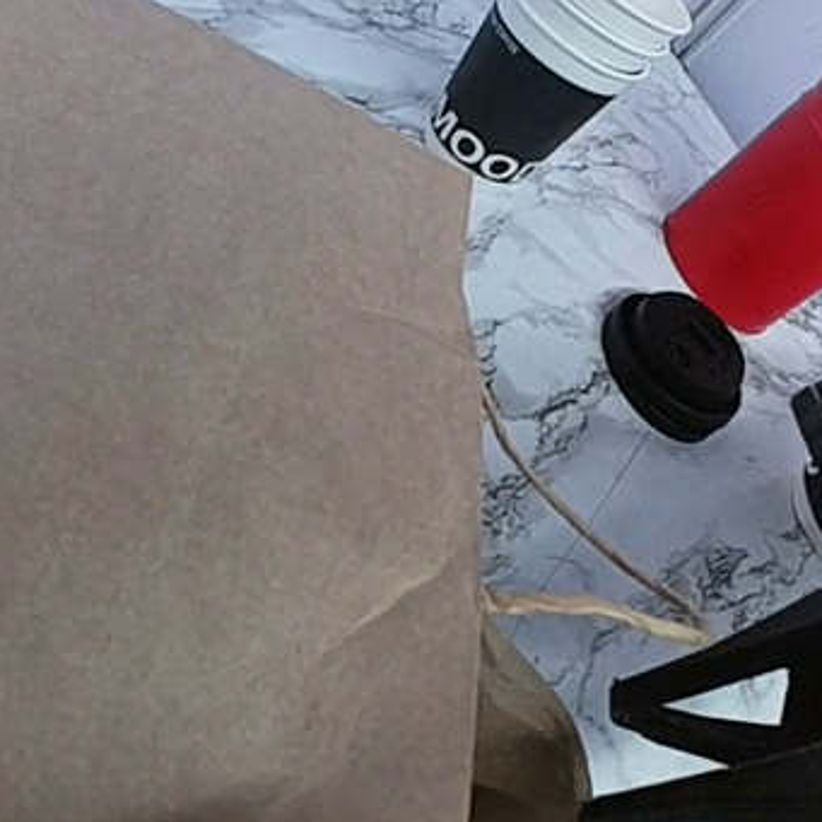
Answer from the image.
Query: Estimate the lid at 676,362's real width, not how big it looks in the image. (Unit: centimeters)
Result: My estimate is 8.8 cm.
Query: Please tell me the depth of the lid at 676,362 as seen from the camera. (Unit: centimeters)
Result: Depth: 40.9 cm.
